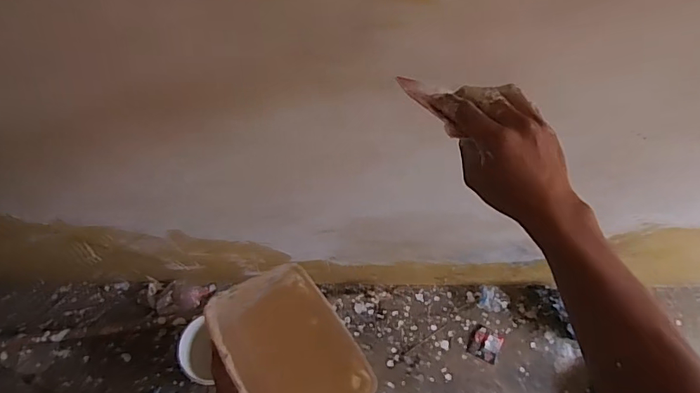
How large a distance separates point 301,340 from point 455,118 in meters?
0.288

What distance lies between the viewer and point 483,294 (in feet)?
4.592

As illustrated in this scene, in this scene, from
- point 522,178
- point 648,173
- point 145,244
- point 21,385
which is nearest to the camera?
point 522,178

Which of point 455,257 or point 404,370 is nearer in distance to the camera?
point 455,257

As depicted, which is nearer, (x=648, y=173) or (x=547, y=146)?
(x=547, y=146)

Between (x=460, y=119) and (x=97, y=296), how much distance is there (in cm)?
130.3

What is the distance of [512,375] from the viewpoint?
1.329 m

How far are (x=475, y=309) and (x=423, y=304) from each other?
0.510ft

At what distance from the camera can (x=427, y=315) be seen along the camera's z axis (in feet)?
4.579

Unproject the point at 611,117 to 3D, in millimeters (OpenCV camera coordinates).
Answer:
(359, -108, 630)

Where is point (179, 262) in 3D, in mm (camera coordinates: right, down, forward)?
(-436, 168, 1176)

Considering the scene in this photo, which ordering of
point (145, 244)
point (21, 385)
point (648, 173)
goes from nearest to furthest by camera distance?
point (648, 173) < point (145, 244) < point (21, 385)

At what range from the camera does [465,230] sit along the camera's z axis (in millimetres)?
1029

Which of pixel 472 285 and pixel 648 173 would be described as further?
pixel 472 285

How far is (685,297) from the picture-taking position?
141.8 cm

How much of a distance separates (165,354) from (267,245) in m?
0.532

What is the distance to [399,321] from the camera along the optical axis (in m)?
1.384

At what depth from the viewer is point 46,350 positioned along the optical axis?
1.265 metres

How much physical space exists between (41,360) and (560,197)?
1.411m

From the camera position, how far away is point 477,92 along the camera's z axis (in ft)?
1.335

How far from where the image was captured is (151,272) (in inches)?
52.89

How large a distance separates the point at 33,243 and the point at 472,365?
1291mm

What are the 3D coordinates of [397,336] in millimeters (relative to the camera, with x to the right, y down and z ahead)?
(141, 416, 1366)
